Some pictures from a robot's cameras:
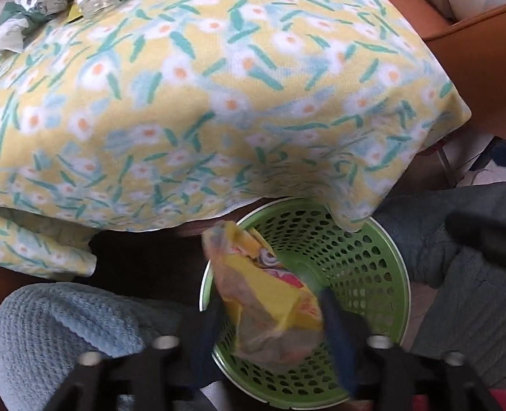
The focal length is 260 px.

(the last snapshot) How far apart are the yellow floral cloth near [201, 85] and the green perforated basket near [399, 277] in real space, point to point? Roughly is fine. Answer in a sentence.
In the real scene, the yellow floral cloth near [201, 85] and the green perforated basket near [399, 277] are separated by 32 cm, point to point.

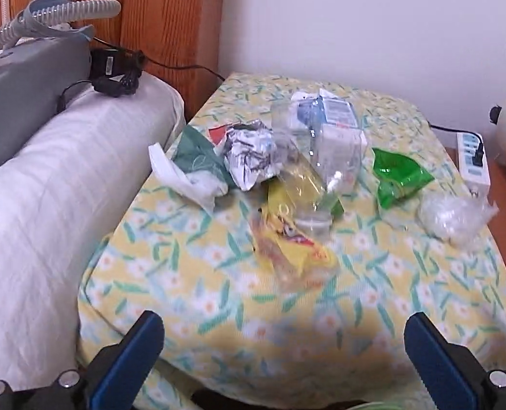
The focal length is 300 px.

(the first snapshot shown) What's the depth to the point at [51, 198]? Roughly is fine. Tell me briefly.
The point at [51, 198] sits 16 cm from the camera.

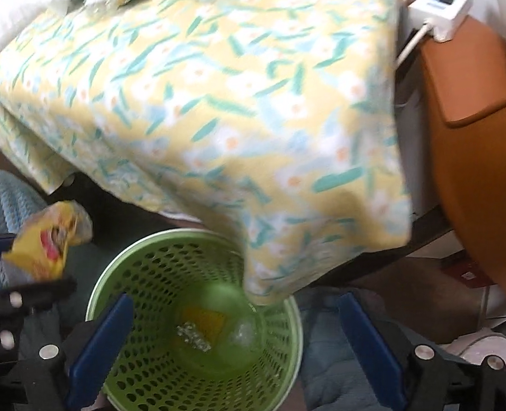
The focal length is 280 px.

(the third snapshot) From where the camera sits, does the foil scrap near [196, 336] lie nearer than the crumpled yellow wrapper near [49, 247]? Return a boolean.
false

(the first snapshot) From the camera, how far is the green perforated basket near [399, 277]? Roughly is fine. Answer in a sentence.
The camera is separated from the green perforated basket near [399, 277] by 29 cm.

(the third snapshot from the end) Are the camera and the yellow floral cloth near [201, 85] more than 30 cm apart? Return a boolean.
false

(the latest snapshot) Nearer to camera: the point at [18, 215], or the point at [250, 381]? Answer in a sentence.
Depth-wise, of the point at [18, 215] and the point at [250, 381], the nearer is the point at [18, 215].

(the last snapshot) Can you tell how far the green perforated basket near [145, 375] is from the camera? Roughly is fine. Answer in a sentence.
The distance between the lens and the green perforated basket near [145, 375] is 36 cm.

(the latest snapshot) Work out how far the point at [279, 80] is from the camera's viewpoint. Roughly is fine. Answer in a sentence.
The range from the camera to the point at [279, 80] is 14 cm.

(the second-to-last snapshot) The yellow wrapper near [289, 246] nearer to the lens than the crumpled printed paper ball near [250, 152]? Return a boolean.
true

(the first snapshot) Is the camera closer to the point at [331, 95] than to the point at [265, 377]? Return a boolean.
true

